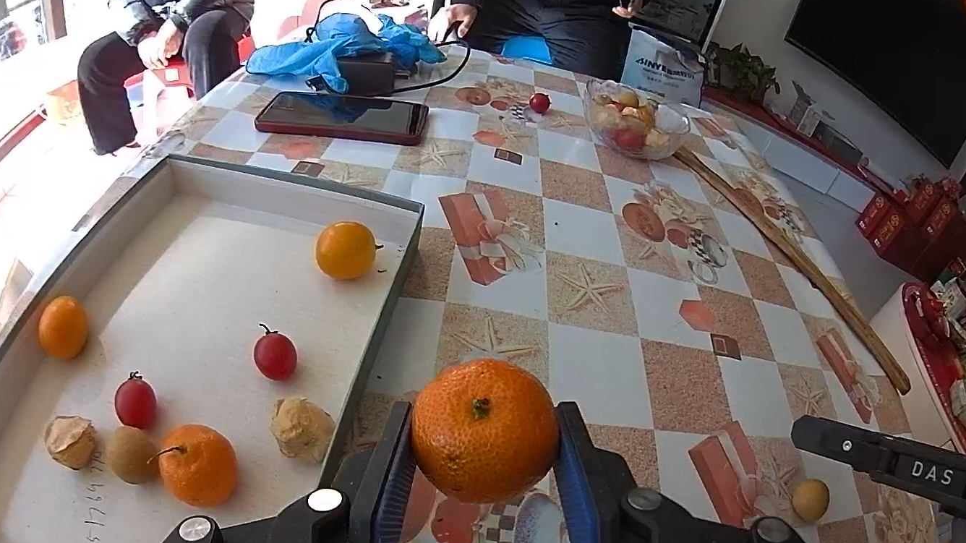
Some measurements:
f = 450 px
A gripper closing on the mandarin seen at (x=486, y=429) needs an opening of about 3.6 cm.
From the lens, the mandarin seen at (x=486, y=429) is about 9.8 cm away.
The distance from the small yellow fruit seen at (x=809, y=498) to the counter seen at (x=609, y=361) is 16.1 cm.
